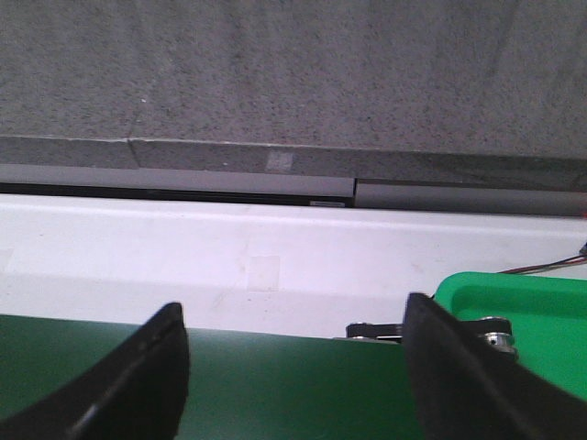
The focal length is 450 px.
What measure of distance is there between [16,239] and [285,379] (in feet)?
1.13

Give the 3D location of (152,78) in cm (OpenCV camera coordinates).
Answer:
(-15.4, -14.6, 50.7)

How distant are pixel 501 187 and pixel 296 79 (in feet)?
0.80

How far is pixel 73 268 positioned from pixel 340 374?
11.65 inches

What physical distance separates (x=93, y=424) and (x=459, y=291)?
37.2 cm

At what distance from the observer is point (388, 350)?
0.32m

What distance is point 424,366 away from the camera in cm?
10.0

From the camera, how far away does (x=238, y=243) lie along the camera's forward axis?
0.47 metres

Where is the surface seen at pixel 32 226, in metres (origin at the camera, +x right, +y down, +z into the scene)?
(-0.280, 0.019, 0.494)

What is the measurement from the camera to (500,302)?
1.308ft

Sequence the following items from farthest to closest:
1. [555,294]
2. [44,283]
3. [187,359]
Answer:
1. [44,283]
2. [555,294]
3. [187,359]

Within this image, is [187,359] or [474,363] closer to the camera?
[474,363]

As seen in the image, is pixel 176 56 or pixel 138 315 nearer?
pixel 138 315

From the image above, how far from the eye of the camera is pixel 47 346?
1.091ft

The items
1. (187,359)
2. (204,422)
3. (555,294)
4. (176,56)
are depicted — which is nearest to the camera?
(187,359)

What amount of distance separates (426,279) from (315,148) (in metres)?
0.16

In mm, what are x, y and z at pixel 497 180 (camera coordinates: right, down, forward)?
(198, -28, 435)

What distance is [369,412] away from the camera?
0.30 meters

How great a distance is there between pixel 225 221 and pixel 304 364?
8.47 inches

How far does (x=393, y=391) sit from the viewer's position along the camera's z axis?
0.997 ft

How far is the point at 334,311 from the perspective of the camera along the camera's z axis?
414 mm

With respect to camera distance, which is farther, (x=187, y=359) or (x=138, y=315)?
(x=138, y=315)

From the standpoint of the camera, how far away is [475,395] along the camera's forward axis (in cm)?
7.6
